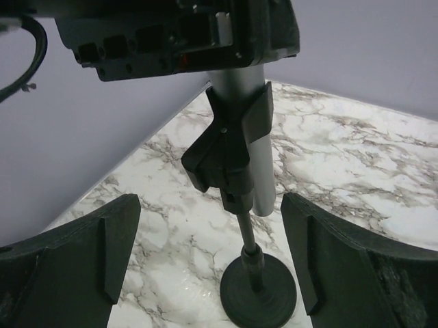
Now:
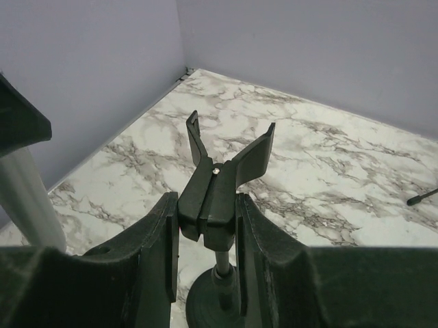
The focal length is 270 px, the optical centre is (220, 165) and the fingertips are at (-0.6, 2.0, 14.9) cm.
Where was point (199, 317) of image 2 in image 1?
[231, 296]
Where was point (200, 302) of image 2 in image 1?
[233, 282]
